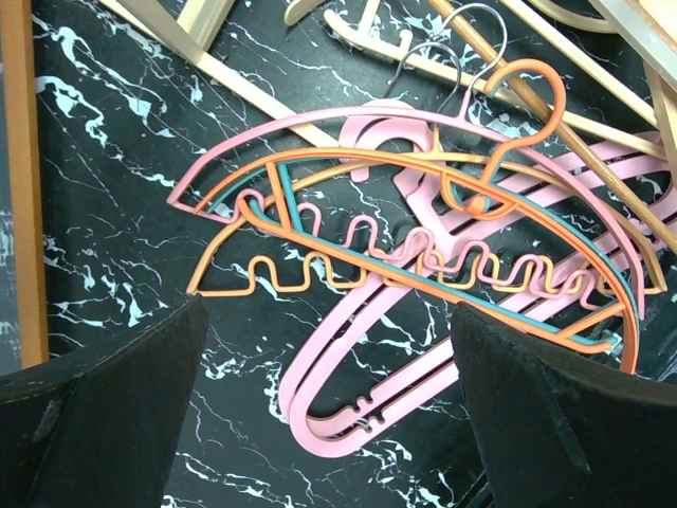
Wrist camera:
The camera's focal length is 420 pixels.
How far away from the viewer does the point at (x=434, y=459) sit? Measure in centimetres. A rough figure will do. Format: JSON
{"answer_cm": 41}
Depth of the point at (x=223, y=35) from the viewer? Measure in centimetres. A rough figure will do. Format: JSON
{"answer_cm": 33}
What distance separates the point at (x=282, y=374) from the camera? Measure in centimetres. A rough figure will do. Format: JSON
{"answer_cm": 39}
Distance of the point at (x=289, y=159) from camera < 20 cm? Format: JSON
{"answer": false}
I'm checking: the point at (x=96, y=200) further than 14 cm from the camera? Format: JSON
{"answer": true}
